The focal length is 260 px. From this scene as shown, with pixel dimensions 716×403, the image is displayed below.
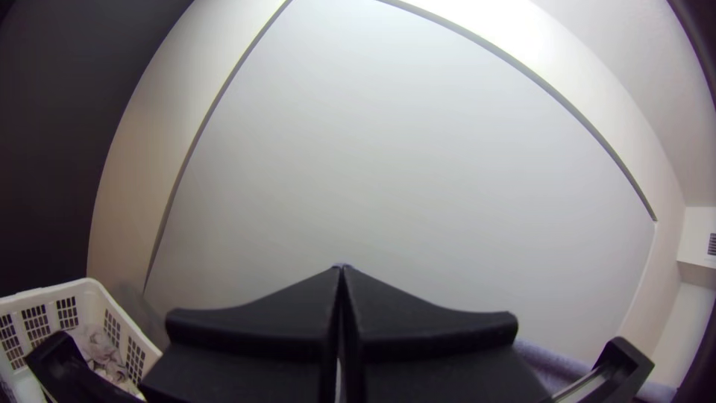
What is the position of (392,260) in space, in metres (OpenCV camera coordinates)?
(0.135, 0.139, 0.641)

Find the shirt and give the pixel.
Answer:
(547, 364)

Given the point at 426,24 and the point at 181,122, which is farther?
the point at 181,122

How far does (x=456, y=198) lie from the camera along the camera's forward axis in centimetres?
61.8

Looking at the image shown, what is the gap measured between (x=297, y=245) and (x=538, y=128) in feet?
2.613

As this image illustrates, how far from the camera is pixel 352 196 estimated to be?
2.177 ft

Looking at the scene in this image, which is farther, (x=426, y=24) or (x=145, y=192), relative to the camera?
(x=145, y=192)

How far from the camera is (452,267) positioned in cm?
61.4

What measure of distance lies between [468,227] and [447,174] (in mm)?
150

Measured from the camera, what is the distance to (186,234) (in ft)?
2.457

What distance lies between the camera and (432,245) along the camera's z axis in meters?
0.625

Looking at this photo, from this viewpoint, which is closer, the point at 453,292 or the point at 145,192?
the point at 453,292

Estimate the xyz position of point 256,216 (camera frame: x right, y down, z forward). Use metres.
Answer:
(-0.237, 0.029, 0.707)

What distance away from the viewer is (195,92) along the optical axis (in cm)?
77.0

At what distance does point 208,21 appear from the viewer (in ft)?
2.589

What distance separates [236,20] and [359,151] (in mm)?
759

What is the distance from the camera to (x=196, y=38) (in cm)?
79.2

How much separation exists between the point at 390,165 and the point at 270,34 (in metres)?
0.622
